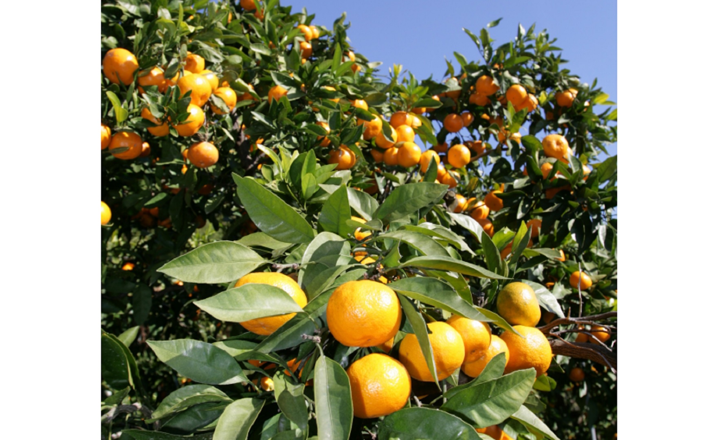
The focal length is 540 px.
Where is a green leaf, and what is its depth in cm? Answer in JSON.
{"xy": [249, 302], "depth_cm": 46.4}
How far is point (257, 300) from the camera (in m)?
0.466
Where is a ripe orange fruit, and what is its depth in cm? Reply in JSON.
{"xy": [363, 313], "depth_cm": 46.6}
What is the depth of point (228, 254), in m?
0.543
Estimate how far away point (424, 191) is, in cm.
58.8
